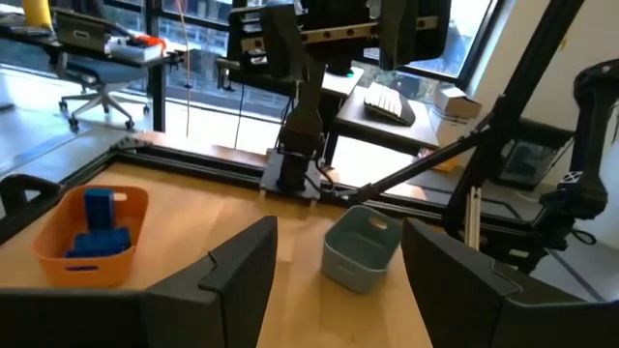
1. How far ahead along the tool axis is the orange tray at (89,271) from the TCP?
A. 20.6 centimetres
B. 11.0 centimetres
A
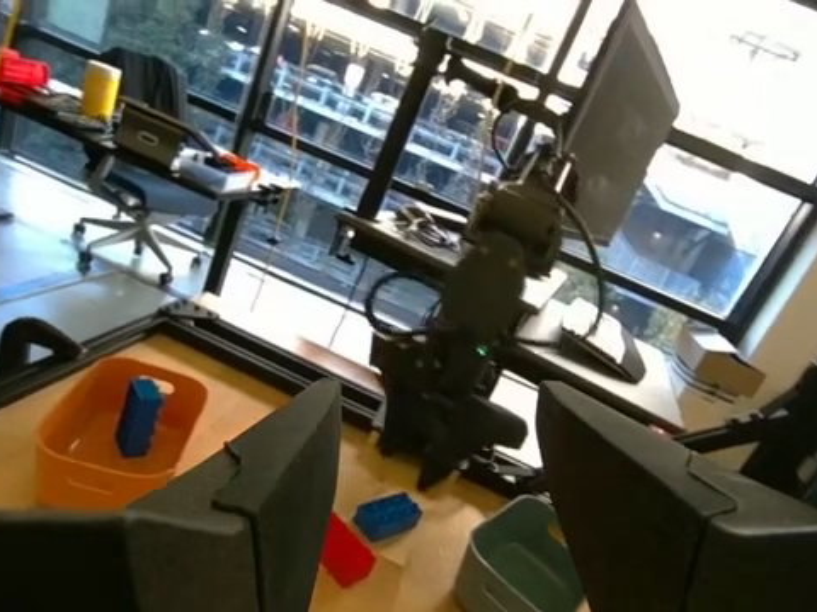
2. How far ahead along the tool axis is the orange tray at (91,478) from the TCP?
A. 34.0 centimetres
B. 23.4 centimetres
B
